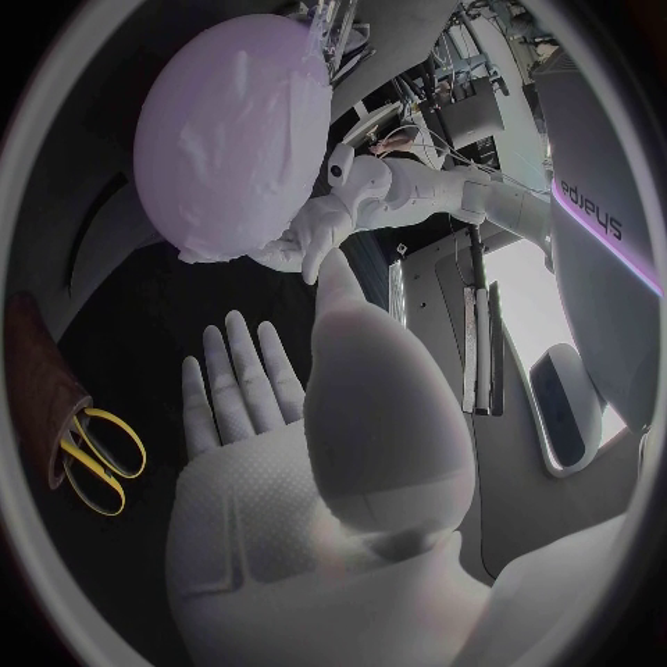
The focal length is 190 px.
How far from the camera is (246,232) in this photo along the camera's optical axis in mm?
115

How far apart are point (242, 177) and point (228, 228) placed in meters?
0.032

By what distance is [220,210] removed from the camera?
92 mm

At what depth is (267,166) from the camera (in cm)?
8.7

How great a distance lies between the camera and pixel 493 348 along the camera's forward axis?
0.438 m

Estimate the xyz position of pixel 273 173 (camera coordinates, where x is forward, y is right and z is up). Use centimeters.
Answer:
(9.2, -3.2, 7.5)

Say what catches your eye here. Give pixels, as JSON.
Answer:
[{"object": "brownish holder", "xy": [31, 364]}]

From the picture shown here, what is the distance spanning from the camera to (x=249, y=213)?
104 mm

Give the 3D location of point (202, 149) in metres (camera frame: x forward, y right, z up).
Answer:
(0.061, -0.061, 0.071)

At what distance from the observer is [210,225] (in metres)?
0.097

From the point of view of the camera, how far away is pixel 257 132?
0.228 feet

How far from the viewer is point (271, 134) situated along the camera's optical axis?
7.4 cm
